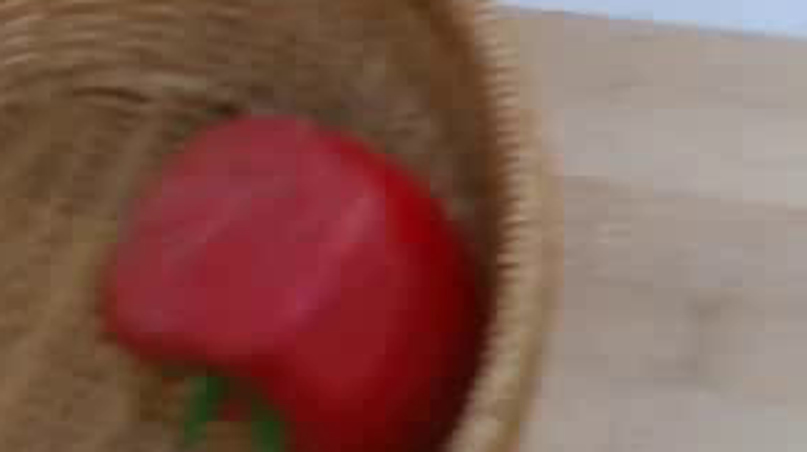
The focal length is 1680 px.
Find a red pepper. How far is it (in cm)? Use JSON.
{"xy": [289, 294], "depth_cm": 32.8}
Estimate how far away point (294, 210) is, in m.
0.332
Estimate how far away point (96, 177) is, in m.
0.428
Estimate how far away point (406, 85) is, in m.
0.387
